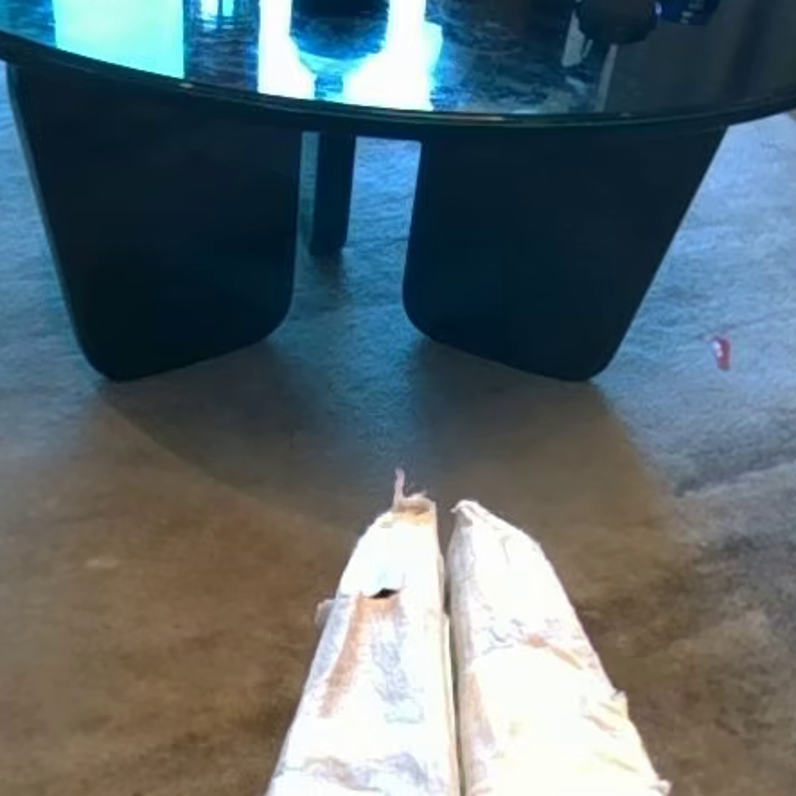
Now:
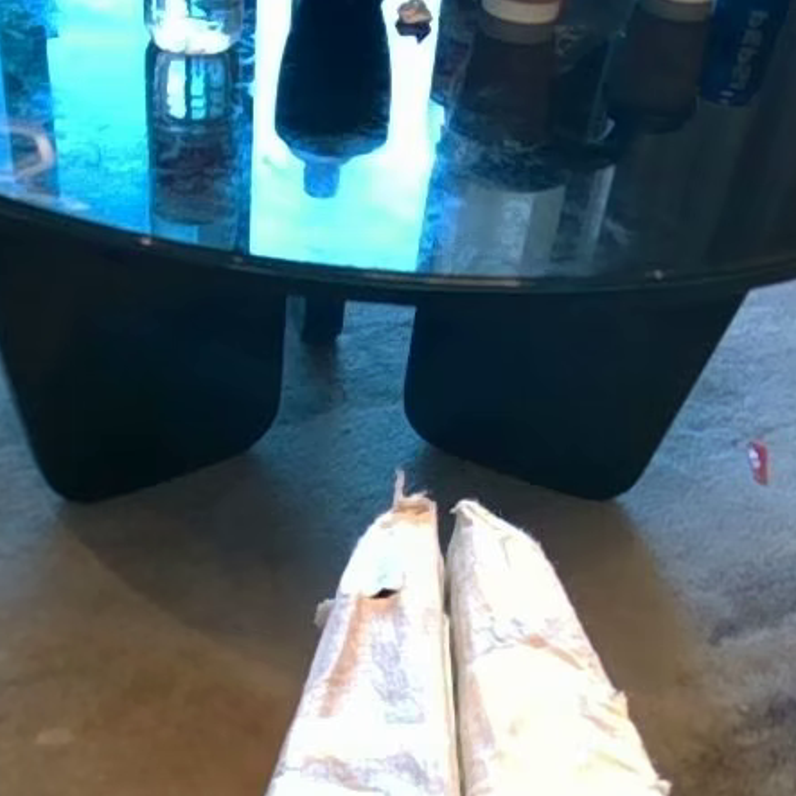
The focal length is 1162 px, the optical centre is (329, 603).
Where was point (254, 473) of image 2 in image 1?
[270, 358]
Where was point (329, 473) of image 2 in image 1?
[337, 359]
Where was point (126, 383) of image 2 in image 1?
[159, 267]
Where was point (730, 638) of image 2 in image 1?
[692, 491]
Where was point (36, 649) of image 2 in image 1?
[83, 495]
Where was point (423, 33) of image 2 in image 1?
out of view
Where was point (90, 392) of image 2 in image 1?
[128, 273]
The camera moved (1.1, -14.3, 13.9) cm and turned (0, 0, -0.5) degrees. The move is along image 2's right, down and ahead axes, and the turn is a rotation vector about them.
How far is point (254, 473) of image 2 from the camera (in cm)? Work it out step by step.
In image 1: (270, 358)
Lens distortion: small
Corrected for the turn = (270, 358) rotated by (0, 0, 0.5) degrees = (272, 357)
Disparity in y = 357 - 473 = -116 px
Pixels from centre = 357 - 603 = -246 px
Depth = (focal length * move down - pixels from centre * move ahead) / disparity = (1162 * (-14.3) - (-246) * 13.9) / (-116) = (-16616.6 - (-3419.4)) / (-116) = -13197.2 / (-116) = 113.8 cm
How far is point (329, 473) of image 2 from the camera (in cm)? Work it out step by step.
In image 1: (337, 359)
Lens distortion: small
Corrected for the turn = (337, 359) rotated by (0, 0, 0.5) degrees = (339, 359)
Disparity in y = 359 - 473 = -114 px
Pixels from centre = 359 - 603 = -244 px
Depth = (focal length * move down - pixels from centre * move ahead) / disparity = (1162 * (-14.3) - (-244) * 13.9) / (-114) = (-16616.6 - (-3391.6)) / (-114) = -13225 / (-114) = 116.0 cm
